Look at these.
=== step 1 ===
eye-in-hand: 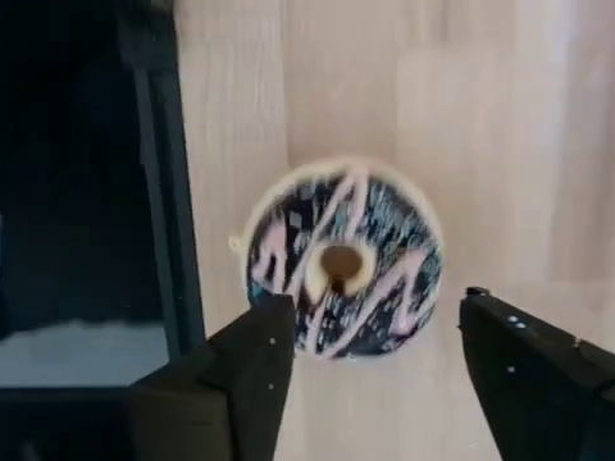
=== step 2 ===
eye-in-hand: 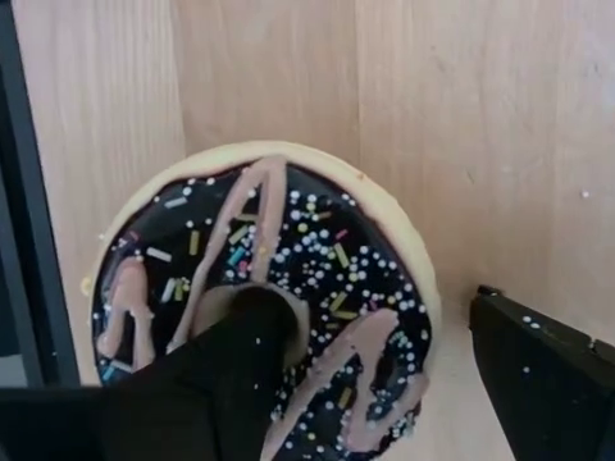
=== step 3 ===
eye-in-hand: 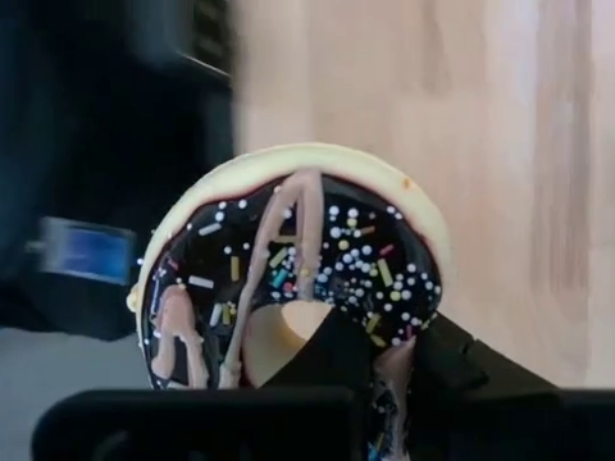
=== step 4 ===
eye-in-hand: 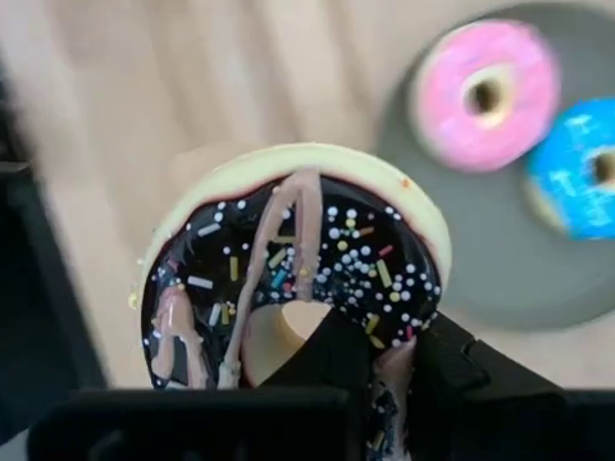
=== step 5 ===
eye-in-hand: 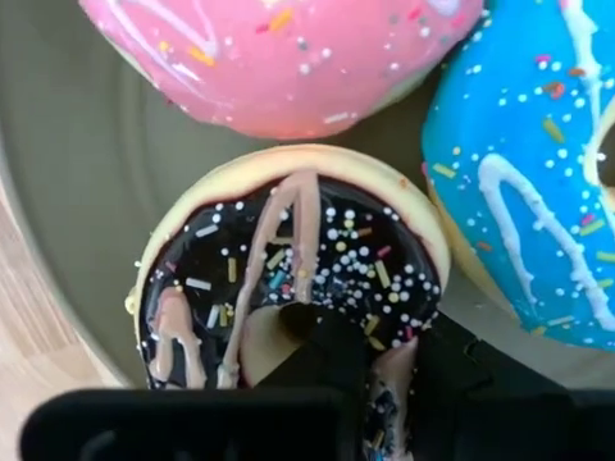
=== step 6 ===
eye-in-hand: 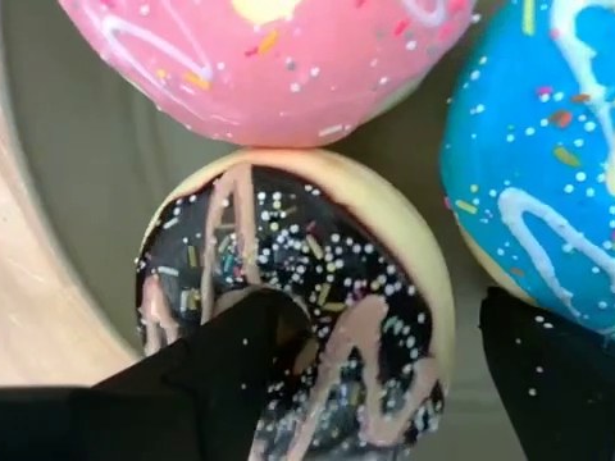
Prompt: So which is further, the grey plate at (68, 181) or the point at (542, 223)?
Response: The grey plate at (68, 181).

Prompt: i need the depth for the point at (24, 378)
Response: Approximately 7.3 in.

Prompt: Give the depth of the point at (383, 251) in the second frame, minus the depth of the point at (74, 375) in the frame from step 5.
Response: -3.0 in.

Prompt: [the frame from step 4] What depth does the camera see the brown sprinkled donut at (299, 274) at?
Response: Approximately 3.2 in.

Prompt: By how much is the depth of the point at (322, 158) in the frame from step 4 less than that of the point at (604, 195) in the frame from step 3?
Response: 3.7 in.

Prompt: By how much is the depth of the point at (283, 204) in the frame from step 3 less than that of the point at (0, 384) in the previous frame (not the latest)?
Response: 3.4 in.

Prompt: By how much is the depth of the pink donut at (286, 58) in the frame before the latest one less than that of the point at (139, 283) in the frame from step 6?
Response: 1.2 in.

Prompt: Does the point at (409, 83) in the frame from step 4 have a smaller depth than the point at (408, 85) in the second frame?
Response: No.

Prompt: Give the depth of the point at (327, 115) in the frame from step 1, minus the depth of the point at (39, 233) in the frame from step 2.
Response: 2.2 in.

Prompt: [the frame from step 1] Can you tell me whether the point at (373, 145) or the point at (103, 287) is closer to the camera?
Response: The point at (373, 145).

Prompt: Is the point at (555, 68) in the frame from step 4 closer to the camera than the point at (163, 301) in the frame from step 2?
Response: No.

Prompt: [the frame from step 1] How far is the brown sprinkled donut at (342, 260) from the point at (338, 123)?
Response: Approximately 2.2 in.

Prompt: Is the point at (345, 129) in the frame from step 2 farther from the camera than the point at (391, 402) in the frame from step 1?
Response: No.

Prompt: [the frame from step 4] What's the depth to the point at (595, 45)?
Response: Approximately 9.5 in.

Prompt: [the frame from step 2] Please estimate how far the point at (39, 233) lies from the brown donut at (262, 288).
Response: Approximately 2.5 in.

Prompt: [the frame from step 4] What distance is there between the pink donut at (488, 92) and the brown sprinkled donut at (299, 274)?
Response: Approximately 7.6 in.

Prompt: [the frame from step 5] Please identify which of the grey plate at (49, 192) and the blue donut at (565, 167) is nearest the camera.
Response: The blue donut.

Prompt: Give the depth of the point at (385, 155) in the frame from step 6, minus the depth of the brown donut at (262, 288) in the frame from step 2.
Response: 0.8 in.

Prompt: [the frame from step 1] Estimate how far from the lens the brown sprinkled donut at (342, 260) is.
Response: Approximately 6.0 in.

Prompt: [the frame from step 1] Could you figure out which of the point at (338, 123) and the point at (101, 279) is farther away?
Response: The point at (101, 279).

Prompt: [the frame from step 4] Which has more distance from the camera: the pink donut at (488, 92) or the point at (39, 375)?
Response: The point at (39, 375).

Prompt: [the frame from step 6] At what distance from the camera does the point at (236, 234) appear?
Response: Approximately 3.3 in.

